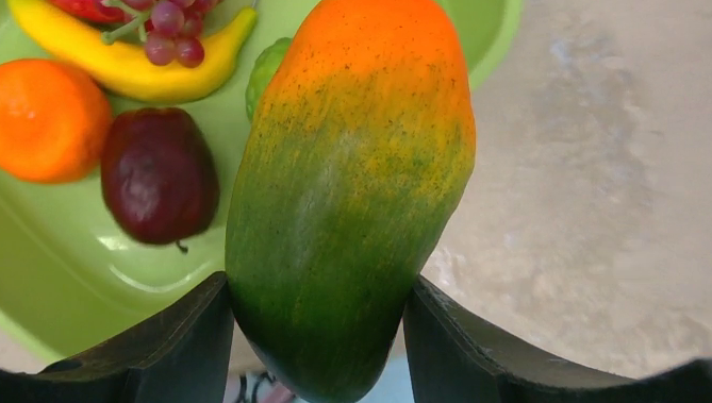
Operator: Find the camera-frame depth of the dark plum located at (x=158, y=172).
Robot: 25.1 centimetres
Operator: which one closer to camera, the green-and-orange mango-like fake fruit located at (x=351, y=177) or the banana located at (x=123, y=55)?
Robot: The green-and-orange mango-like fake fruit
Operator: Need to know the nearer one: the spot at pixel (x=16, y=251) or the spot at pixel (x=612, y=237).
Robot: The spot at pixel (x=16, y=251)
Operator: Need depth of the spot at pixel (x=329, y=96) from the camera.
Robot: 10.2 centimetres
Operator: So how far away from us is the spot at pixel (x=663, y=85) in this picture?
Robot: 35.0 centimetres
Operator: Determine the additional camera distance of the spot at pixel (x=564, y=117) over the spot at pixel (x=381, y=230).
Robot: 23.7 centimetres
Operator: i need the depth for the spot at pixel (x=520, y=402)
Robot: 6.3 centimetres
